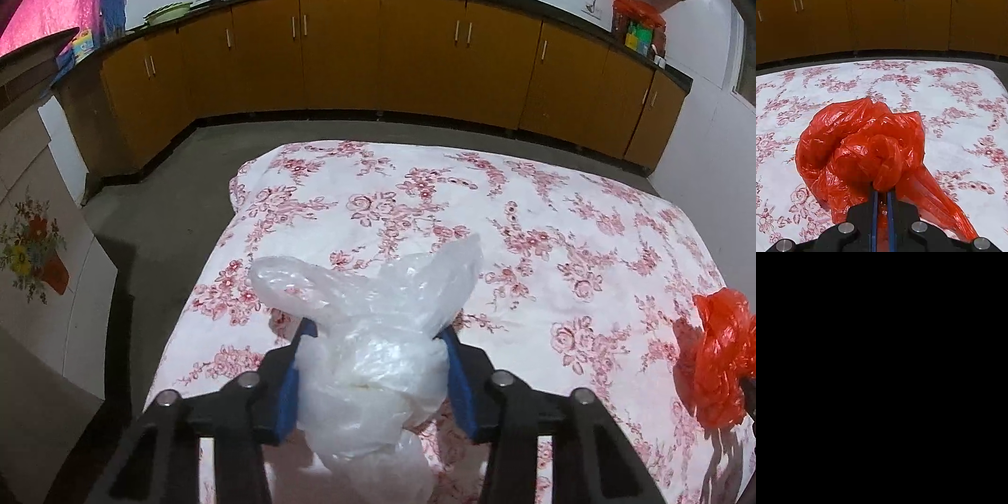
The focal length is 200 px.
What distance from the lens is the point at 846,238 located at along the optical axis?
66mm

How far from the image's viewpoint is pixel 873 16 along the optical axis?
1.323 metres

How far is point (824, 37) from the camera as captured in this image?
146.1 centimetres

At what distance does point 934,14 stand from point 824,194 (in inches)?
58.46

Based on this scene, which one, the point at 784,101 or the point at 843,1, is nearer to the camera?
the point at 784,101

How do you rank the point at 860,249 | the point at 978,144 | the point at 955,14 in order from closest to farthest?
the point at 860,249
the point at 978,144
the point at 955,14

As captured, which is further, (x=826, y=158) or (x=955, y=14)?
(x=955, y=14)

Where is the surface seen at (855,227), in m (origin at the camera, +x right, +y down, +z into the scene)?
(-0.011, 0.040, 0.071)

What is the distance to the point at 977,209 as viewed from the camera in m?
0.137

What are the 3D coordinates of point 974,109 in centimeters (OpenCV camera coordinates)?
(11.2, -2.2, 22.7)

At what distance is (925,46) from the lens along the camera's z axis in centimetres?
144.8

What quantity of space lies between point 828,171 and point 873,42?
1507 mm

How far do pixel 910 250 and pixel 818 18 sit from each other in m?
1.638

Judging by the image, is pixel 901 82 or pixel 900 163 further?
pixel 901 82

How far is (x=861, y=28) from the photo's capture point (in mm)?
1396

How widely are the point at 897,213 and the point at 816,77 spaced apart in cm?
28.3

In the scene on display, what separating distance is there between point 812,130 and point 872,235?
8.2 cm

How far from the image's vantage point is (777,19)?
133.8 cm

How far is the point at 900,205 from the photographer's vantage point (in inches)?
3.48

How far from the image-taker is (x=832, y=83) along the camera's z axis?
0.962ft

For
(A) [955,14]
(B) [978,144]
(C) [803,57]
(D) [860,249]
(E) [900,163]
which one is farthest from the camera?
(C) [803,57]

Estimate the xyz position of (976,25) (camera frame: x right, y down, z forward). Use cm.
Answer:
(70.5, -76.6, 126.1)

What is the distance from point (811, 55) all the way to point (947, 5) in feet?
3.785
